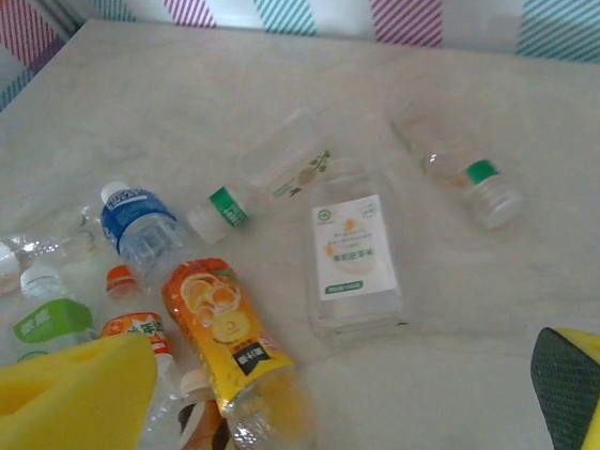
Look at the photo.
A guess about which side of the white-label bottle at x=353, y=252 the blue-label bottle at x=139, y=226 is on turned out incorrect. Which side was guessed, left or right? Right.
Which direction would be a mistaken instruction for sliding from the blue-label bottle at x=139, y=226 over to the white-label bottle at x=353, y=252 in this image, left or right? Left.
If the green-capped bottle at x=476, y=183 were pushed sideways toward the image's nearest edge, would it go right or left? Right.
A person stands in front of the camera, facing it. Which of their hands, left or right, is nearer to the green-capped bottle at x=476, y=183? Left.
